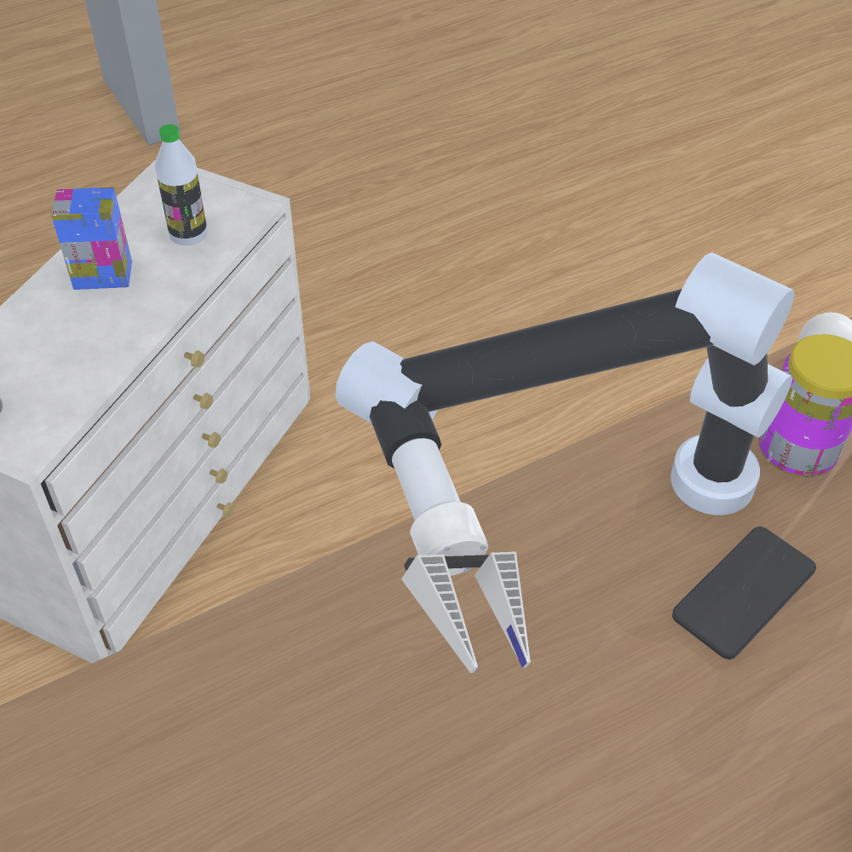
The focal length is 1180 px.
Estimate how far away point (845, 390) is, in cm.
114.9
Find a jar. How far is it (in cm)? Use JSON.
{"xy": [813, 408], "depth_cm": 116.9}
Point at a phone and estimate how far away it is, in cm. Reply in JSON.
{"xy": [744, 592], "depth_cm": 115.0}
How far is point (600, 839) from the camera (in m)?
0.999
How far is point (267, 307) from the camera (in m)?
2.089
